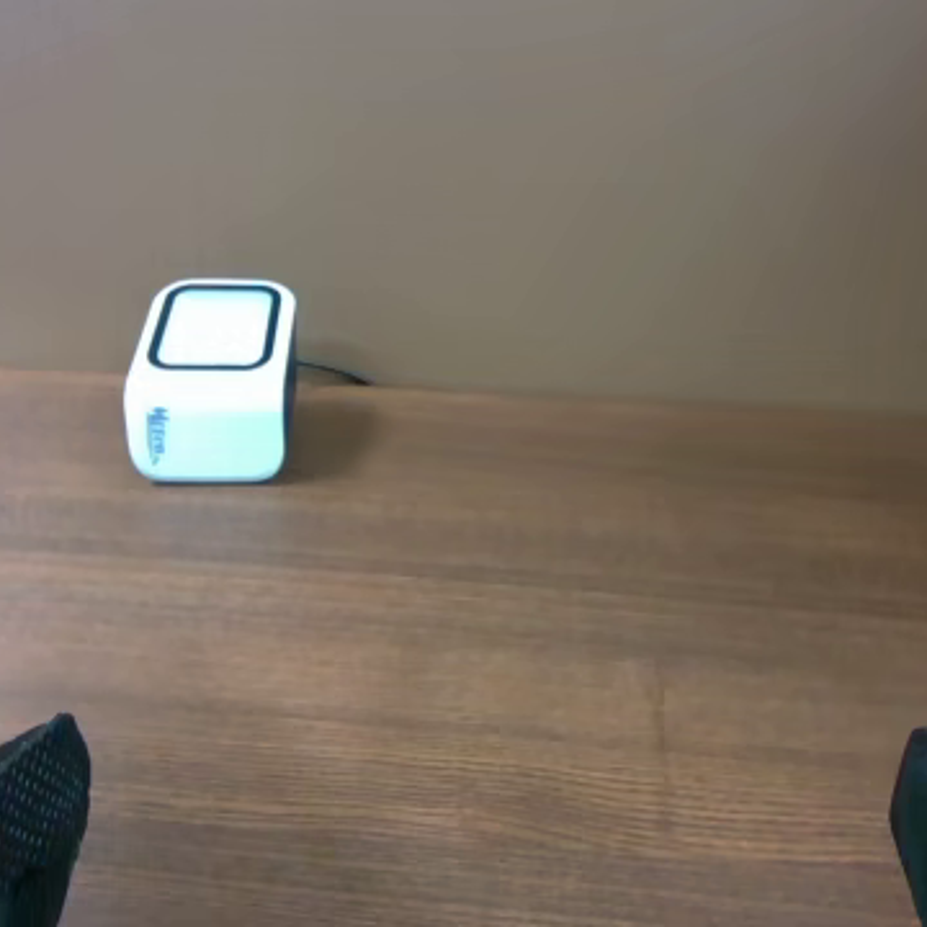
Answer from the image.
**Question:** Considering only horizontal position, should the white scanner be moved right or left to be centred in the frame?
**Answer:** right

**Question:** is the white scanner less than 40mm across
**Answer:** no

